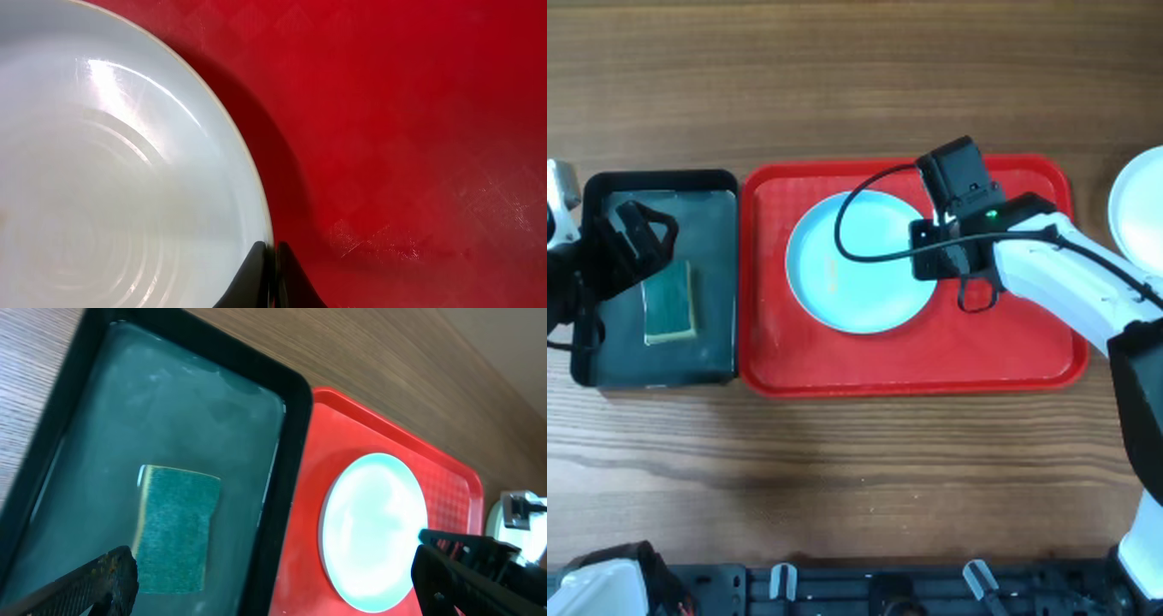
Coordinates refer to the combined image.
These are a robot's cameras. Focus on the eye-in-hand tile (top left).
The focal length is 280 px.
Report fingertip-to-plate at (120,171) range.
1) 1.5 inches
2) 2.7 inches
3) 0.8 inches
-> 2) 2.7 inches
